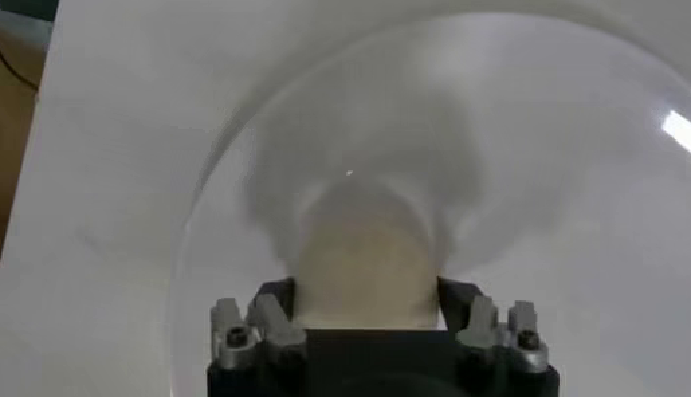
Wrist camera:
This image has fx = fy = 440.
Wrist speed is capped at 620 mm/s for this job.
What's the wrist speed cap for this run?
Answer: 620 mm/s
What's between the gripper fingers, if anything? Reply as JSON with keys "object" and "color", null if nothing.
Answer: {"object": "smooth item with a rounded end", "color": "beige"}
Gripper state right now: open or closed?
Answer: The gripper is open, with its fingers spread apart.
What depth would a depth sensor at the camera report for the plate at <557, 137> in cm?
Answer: 22.4cm
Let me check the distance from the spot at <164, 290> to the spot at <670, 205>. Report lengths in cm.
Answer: 27.4cm
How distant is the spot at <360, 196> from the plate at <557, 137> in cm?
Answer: 10.6cm
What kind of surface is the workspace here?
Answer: White tabletop
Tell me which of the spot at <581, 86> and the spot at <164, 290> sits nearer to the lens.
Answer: the spot at <581, 86>
